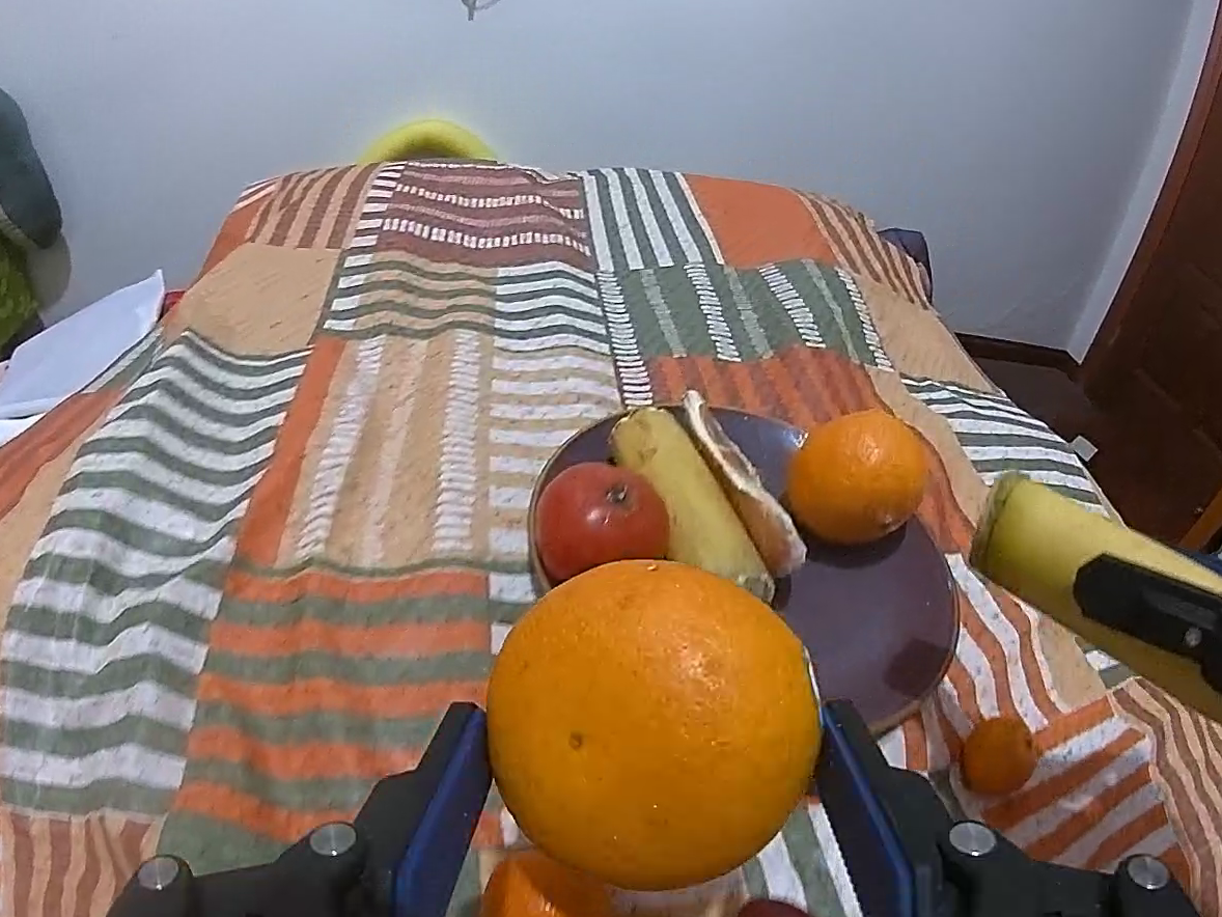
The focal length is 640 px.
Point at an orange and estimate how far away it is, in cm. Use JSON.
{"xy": [857, 476], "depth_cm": 26.5}
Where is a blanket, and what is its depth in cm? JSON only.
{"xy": [260, 526], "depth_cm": 23.8}
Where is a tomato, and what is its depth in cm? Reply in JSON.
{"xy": [603, 521], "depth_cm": 22.2}
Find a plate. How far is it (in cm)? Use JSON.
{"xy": [883, 640], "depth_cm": 26.5}
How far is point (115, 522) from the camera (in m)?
0.21
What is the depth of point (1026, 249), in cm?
156.0
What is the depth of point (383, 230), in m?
0.42
